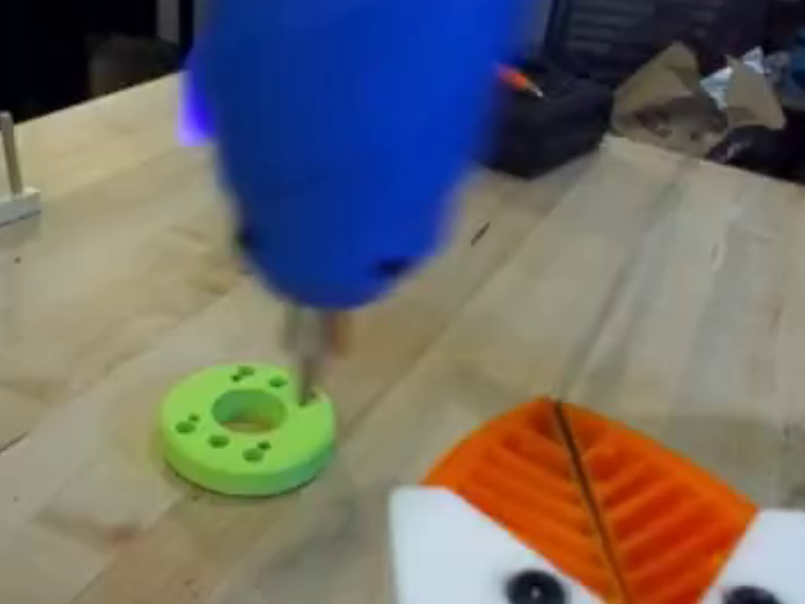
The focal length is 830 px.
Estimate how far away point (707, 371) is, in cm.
54.3
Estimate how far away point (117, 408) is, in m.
0.444
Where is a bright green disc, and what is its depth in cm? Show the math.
Pixel: (248, 442)
Edges: (161, 430), (335, 430)
Size in pixels = 335 - 161 = 174 px
Actual size ≈ 8.5 cm
Depth = focal length × actual size / size in pixels = 830 × 8.5 / 174 = 40.5 cm
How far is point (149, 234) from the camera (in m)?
0.609
